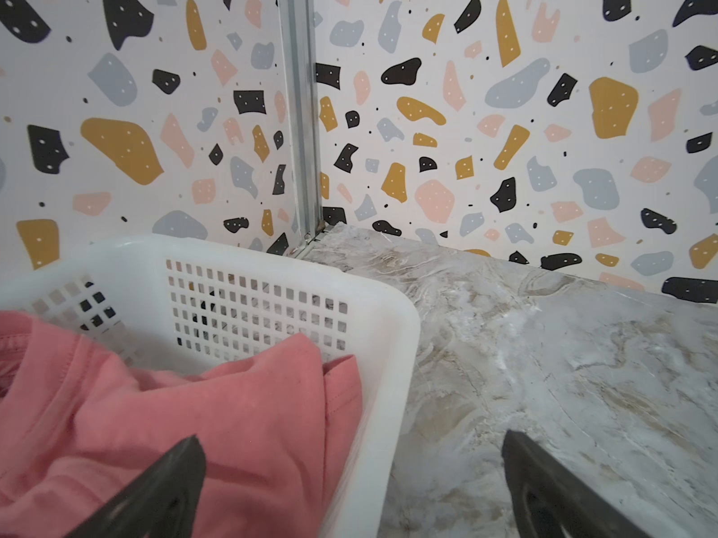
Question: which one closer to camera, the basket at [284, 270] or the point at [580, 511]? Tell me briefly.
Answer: the point at [580, 511]

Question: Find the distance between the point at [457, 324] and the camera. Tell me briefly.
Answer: Approximately 32.1 cm.

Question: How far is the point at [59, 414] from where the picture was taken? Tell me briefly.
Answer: 13.7 cm from the camera.

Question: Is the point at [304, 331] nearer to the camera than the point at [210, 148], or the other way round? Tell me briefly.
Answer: the point at [304, 331]

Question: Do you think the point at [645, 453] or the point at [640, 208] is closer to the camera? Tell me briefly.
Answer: The point at [645, 453] is closer to the camera.

